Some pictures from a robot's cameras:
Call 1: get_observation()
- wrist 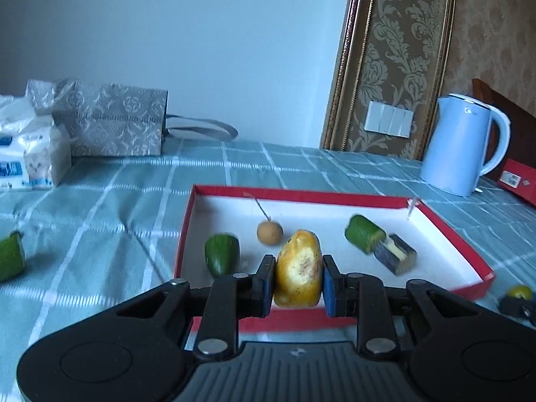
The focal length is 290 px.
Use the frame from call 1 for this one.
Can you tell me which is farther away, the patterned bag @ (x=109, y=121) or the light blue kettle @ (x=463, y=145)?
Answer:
light blue kettle
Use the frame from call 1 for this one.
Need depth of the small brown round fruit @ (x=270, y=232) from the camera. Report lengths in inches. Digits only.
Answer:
11.0
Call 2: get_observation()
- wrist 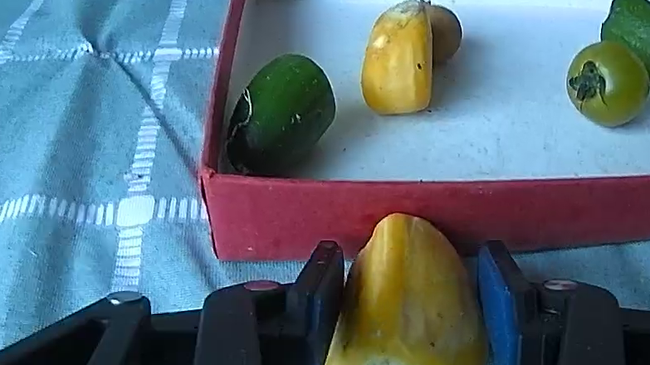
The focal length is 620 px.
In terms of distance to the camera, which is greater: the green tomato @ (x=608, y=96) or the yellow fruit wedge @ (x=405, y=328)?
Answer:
green tomato
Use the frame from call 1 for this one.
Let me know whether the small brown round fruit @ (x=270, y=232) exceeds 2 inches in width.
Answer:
No.
